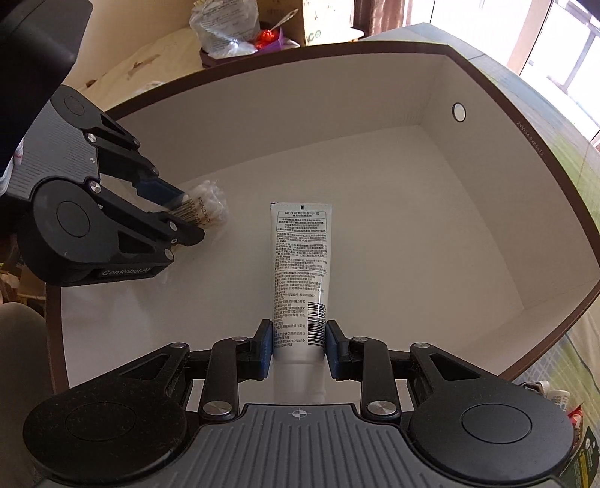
<question>Looking at this photo, would you say the round metal stud at (458,111) is nearer to the camera than pixel (424,37)? Yes or no?</question>
<answer>yes</answer>
<question>The box at (488,232) from the tube at (300,270), distance in inches?</question>
<answer>roughly 7.4 inches</answer>
<question>Tell me if the tube at (300,270) is farther away than pixel (158,326). Yes or no?</question>
<answer>no</answer>
<question>How far is the cotton swab pack at (206,204) from where the picture was taken in inches?</question>
<answer>roughly 7.3 inches</answer>
